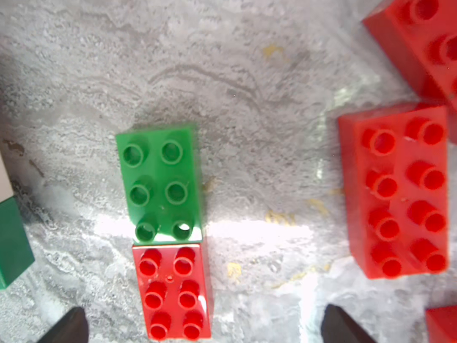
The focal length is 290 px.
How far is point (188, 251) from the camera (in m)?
0.12
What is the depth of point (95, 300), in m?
0.16
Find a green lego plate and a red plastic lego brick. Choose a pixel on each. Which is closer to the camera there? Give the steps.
Green lego plate: pixel (158, 158), depth ≈ 11.7 cm
Red plastic lego brick: pixel (454, 29), depth ≈ 9.6 cm
Comparison: 9.6 < 11.7
Closer to the camera: red plastic lego brick
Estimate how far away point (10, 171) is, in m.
0.15
